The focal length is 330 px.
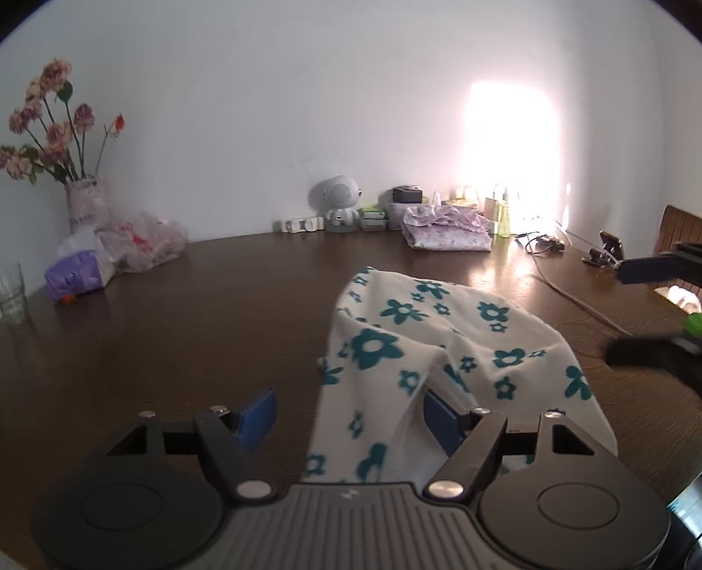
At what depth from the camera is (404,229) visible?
0.649 meters

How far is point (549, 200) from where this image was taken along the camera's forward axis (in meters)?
0.783

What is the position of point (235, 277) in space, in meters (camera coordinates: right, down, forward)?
(-0.188, -0.059, 0.497)

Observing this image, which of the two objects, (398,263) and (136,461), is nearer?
(136,461)

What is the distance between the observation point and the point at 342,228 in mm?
744

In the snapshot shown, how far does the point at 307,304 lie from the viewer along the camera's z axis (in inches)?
15.62

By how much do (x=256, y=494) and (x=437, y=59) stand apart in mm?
905

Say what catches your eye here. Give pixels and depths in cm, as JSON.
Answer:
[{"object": "flower vase", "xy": [84, 206], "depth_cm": 58.5}, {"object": "folded pink garment", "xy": [448, 228], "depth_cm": 57.0}, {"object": "dark wooden table", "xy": [198, 316], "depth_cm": 37.7}]

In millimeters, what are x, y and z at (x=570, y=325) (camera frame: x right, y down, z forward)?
(264, 15, 324)

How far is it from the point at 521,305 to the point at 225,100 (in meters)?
0.775

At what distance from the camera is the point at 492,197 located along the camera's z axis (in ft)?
2.341

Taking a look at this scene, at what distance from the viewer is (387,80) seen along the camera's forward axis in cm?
63.3

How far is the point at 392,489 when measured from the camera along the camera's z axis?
6.1 cm

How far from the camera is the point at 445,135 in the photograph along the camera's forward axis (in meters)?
0.707

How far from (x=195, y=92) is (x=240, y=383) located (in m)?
0.756

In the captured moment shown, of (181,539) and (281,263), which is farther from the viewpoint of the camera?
(281,263)

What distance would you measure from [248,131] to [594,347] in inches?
31.76

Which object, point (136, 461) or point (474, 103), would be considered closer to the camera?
point (136, 461)
